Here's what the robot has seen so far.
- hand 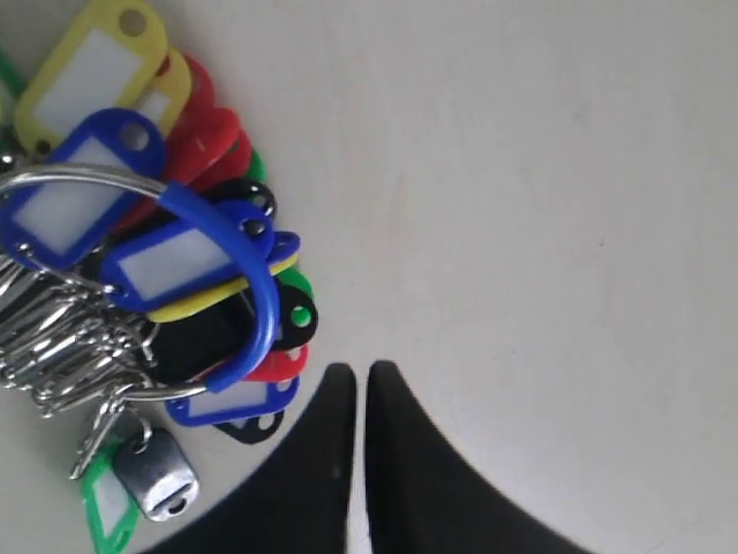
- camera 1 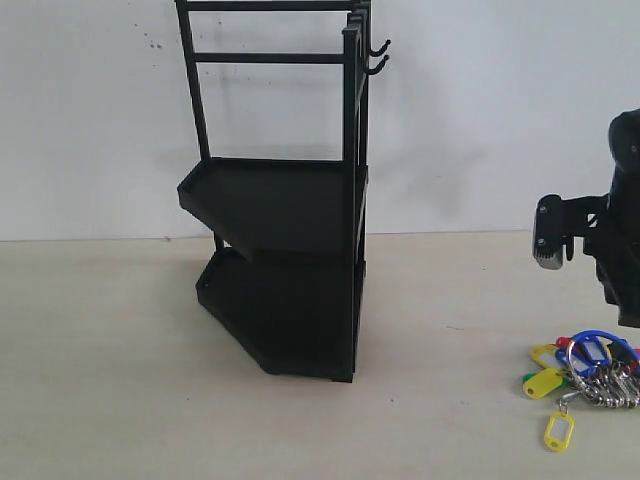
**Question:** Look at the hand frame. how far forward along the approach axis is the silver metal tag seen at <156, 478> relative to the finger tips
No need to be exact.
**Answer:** 2 inches

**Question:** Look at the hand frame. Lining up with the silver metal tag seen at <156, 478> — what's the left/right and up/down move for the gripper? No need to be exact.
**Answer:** 3 inches left and 3 inches down

